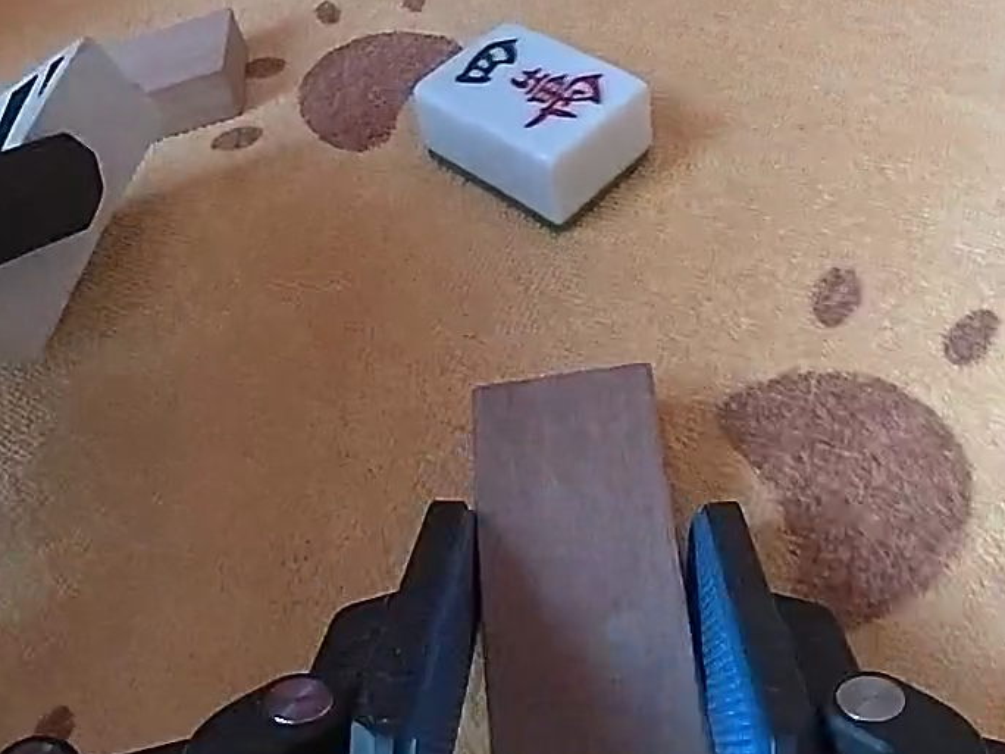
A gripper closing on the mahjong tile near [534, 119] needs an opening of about 43 mm.
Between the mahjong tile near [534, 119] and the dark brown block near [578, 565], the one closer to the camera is the dark brown block.
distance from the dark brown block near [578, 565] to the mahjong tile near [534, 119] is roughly 84 mm
